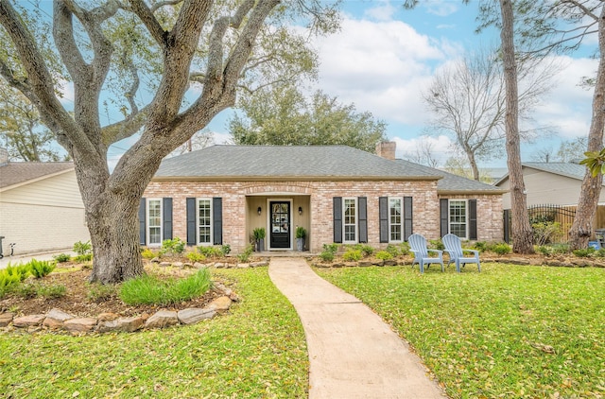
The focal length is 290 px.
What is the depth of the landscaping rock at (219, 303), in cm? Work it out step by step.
Edge pixels: (208, 304), (231, 304)
Actual span ≈ 36.9 cm
Span in the image = 231 − 208 = 23 px
Distance from the camera = focal length × actual span / span in the image = 290 × 36.9 / 23 = 465.3 cm
